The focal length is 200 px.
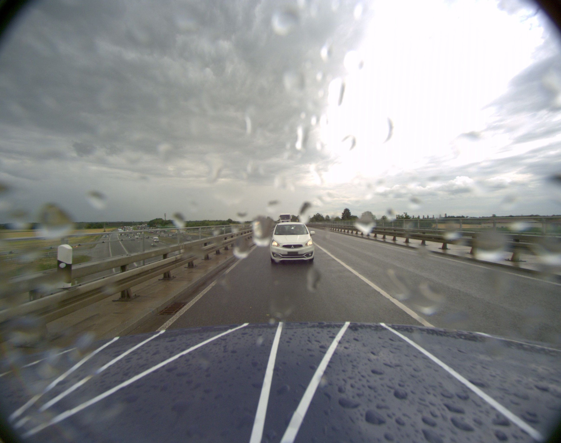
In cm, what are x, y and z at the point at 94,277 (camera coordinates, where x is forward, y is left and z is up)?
(313, 297, -85)

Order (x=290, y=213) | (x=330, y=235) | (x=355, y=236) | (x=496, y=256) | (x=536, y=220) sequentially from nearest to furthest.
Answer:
1. (x=496, y=256)
2. (x=536, y=220)
3. (x=355, y=236)
4. (x=330, y=235)
5. (x=290, y=213)

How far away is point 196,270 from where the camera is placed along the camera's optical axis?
663 cm

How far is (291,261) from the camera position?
25.6ft

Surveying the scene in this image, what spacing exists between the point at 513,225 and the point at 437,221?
4315 mm

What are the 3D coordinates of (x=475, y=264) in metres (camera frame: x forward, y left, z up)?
(6.48, -6.38, -1.33)

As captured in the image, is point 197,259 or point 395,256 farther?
point 395,256

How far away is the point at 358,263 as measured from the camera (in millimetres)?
7246

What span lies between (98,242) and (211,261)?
4.03 metres

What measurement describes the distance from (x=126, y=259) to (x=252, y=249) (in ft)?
23.4

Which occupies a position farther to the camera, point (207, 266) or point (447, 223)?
point (447, 223)

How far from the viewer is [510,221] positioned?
351 inches

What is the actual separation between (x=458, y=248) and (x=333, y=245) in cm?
619

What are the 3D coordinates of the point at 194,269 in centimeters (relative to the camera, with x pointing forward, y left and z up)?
(666, 294, -154)

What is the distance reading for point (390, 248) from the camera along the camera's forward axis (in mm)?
10735

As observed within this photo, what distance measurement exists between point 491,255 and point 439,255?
1.72 meters

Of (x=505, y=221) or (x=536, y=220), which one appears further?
(x=505, y=221)

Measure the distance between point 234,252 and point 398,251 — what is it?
8.29 meters

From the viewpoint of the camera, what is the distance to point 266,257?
920cm

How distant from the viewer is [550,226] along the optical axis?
25.1 ft

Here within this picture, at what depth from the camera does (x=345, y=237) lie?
17.5 meters

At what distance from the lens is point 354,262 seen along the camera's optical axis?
759 cm

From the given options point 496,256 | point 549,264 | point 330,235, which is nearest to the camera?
point 549,264
